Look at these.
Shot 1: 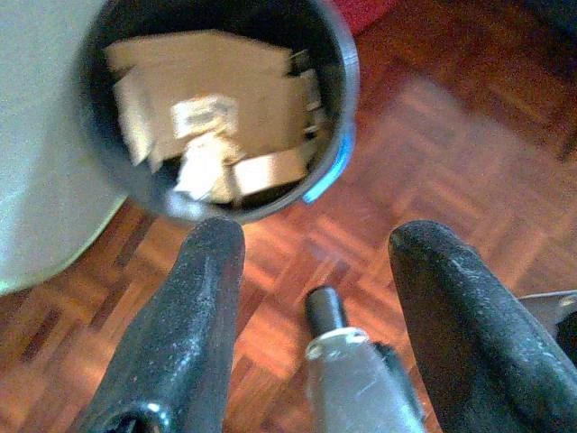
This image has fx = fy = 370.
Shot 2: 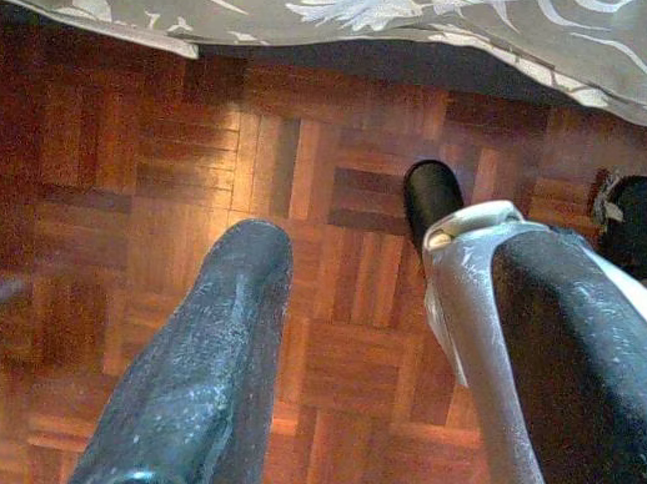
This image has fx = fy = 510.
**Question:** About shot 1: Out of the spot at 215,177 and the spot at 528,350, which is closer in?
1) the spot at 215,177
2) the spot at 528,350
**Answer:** 2) the spot at 528,350

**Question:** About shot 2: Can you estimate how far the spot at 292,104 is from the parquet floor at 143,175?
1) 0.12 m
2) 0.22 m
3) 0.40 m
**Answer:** 2) 0.22 m

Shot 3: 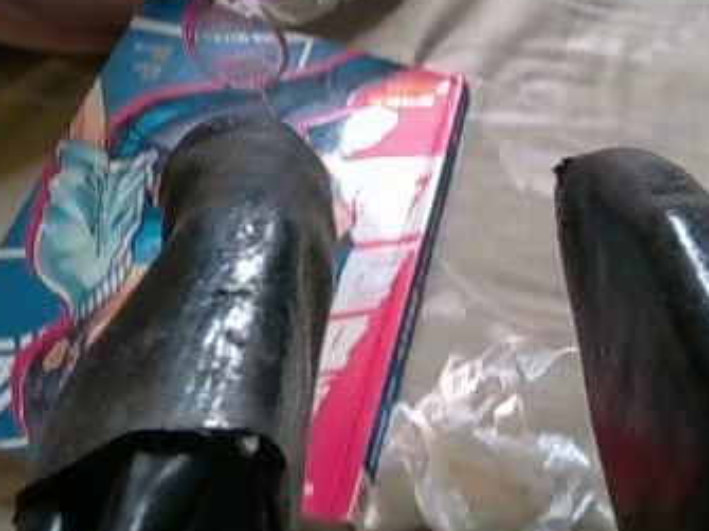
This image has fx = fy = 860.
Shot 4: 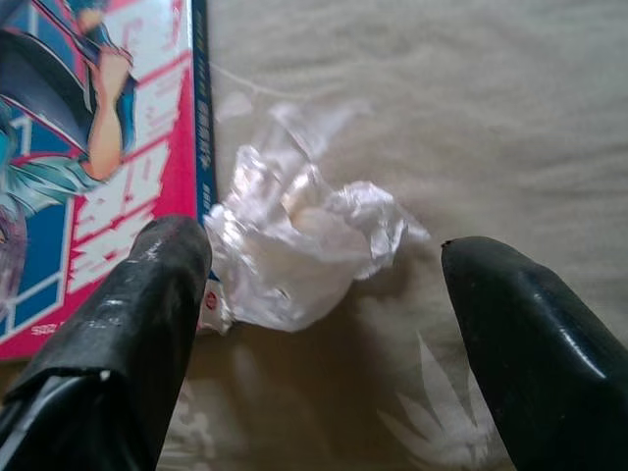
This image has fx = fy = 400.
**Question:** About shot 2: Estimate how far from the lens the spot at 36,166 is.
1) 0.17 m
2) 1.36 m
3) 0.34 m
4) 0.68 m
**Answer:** 4) 0.68 m

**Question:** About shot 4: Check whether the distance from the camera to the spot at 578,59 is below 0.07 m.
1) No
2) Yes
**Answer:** 1) No

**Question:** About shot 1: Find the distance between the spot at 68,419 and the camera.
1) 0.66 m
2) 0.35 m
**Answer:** 1) 0.66 m

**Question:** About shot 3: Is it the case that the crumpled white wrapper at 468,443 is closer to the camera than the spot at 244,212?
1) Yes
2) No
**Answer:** 2) No

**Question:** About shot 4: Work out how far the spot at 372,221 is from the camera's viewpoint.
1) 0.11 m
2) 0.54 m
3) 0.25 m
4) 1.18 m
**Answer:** 1) 0.11 m

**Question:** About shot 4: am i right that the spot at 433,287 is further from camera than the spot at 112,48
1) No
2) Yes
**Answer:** 1) No

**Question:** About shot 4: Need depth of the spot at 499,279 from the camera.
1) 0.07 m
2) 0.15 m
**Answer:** 1) 0.07 m

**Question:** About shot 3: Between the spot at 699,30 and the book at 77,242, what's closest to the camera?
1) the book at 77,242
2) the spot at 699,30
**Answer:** 1) the book at 77,242

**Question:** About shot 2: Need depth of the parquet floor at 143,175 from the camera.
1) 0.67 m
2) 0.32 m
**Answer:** 1) 0.67 m

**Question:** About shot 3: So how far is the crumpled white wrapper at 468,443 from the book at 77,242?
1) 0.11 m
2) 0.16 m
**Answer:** 2) 0.16 m

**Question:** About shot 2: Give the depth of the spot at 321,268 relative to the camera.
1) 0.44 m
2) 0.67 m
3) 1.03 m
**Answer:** 2) 0.67 m

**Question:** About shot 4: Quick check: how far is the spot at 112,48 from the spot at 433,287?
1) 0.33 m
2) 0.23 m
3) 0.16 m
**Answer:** 3) 0.16 m

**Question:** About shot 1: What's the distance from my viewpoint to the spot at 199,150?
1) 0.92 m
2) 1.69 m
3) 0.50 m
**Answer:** 3) 0.50 m

